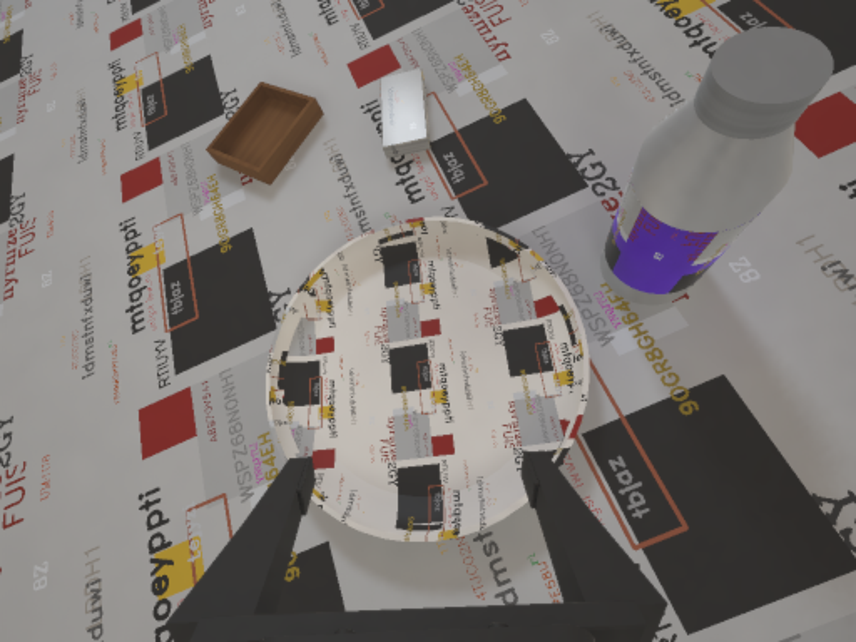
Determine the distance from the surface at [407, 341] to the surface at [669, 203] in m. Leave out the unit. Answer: 0.15
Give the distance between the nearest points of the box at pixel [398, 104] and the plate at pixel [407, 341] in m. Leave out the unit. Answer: 0.07
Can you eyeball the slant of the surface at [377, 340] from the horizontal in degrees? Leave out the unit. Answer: 0
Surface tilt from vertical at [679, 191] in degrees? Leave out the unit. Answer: 26
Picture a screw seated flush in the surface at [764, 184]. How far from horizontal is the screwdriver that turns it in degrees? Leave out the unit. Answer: 26
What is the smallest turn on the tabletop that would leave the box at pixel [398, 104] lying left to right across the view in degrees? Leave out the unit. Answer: 86
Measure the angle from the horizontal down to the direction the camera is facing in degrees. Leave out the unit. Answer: 66
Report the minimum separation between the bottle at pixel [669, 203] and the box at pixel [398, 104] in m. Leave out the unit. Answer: 0.14
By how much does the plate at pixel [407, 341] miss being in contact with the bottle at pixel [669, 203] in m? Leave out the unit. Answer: 0.03
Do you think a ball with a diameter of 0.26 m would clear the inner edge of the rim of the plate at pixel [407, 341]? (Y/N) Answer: N
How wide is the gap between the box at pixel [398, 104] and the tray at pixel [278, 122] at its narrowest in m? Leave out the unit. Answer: 0.05
